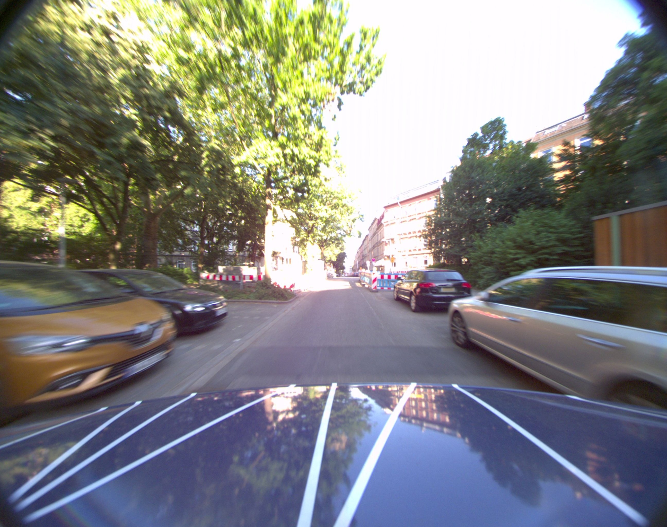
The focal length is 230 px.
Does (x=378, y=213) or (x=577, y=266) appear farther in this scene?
(x=378, y=213)

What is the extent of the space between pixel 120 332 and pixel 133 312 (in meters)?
0.78

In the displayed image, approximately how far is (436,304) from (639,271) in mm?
5265

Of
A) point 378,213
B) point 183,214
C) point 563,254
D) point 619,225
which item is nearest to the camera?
point 619,225

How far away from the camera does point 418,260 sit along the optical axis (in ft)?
146

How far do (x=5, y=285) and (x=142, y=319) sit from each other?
1502mm

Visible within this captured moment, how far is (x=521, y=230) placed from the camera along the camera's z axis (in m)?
9.69

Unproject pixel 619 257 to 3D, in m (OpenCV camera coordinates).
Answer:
(8.17, -0.26, 6.72)

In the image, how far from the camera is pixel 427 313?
800cm

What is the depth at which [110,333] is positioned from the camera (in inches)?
111

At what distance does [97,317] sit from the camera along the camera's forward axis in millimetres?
2988

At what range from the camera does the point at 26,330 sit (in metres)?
2.37

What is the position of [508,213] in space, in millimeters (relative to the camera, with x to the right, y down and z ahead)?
(11114, -3342, 14955)

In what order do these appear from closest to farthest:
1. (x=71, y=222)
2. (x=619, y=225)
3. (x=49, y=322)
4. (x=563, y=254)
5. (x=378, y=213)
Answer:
(x=49, y=322), (x=619, y=225), (x=563, y=254), (x=71, y=222), (x=378, y=213)

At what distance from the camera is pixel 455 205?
17.1m

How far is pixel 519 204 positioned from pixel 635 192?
604cm

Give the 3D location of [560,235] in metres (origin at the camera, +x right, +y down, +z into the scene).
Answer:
(8.77, -1.17, 9.10)

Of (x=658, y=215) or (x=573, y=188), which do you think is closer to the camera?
(x=658, y=215)

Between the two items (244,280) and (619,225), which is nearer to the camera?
(619,225)

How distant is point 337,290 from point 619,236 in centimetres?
1201

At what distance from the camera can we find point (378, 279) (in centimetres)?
1370

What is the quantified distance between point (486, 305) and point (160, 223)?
78.6ft

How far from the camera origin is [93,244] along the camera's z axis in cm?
1371
